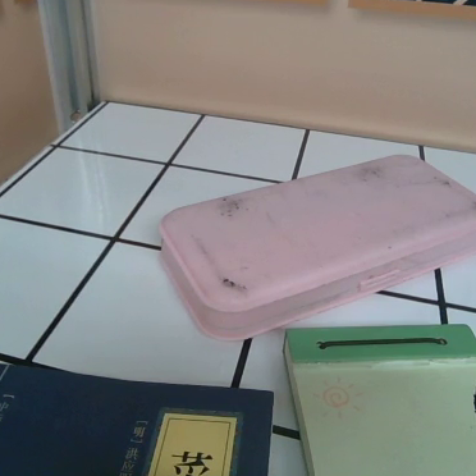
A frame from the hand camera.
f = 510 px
What planar nudge makes the fingers point straight at the yellow label @ 190,460 (mm)?
left: 15 millimeters and down: 105 millimeters
How far should I advance the hand so its fingertips are level with the pink pencil case @ 330,236 (mm)?
178 millimeters
I'm aiming for the pink pencil case @ 330,236: left or right from here?
right
Right or left: which way to slide the gripper toward the green notepad @ 388,408?
right
The green notepad @ 388,408 — depth (mm)?
213 millimeters
